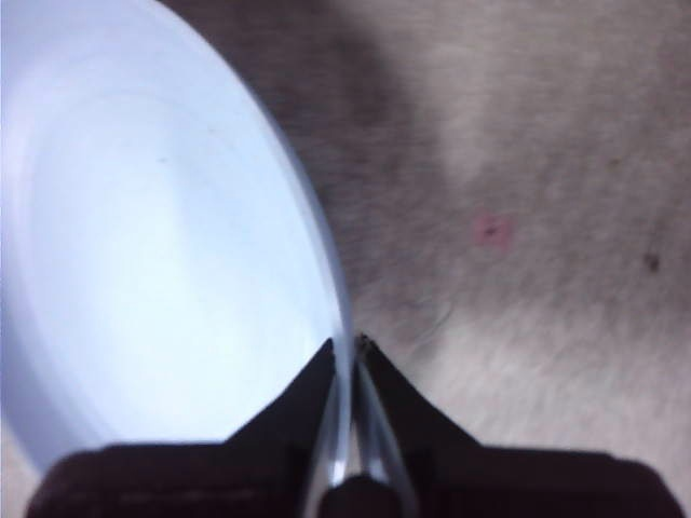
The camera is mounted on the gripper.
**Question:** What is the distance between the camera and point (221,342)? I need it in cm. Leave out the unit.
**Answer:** 17

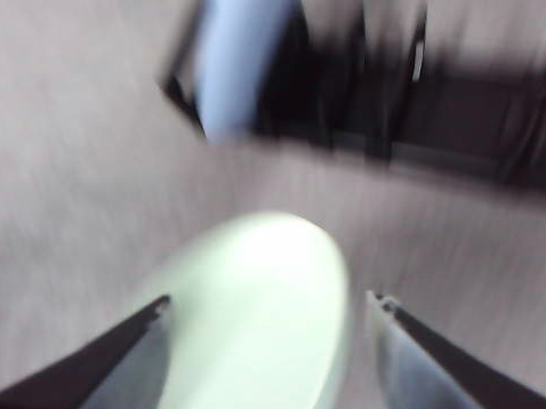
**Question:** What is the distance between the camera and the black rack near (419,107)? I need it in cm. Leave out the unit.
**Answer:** 47

